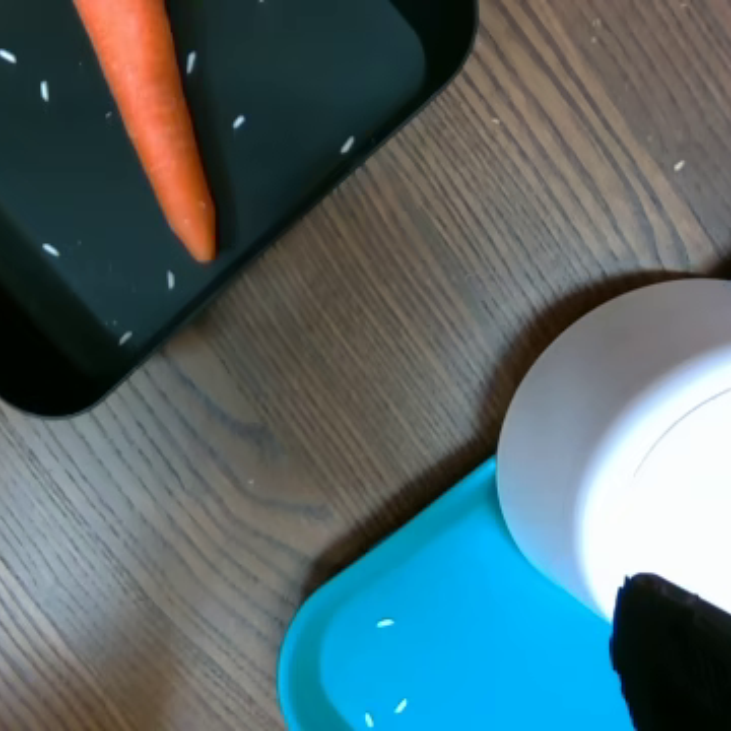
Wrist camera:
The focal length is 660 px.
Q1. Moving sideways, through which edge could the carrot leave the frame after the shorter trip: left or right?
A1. left

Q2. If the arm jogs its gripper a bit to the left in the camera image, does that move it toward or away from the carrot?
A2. toward

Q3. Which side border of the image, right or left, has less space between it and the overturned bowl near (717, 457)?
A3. right

